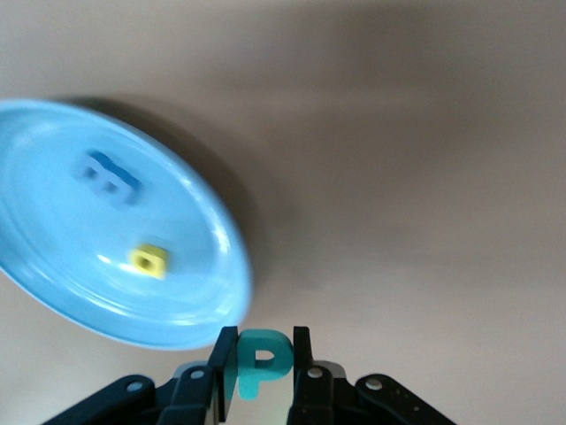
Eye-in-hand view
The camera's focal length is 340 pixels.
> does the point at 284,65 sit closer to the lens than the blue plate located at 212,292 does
Yes.
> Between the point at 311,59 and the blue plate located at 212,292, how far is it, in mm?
Approximately 163 mm.
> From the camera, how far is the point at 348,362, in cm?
Approximately 27.7 cm.
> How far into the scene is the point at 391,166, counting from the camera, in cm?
Approximately 17.4 cm.
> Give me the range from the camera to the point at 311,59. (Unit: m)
Approximately 0.153 m.
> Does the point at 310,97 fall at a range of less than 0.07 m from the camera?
No.
